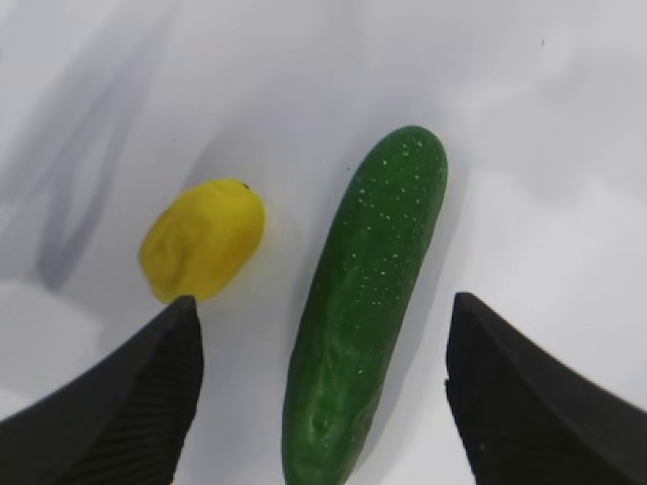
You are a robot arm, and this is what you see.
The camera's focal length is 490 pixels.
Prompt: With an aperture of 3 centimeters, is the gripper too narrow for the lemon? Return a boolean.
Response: true

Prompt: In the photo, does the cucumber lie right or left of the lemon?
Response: right

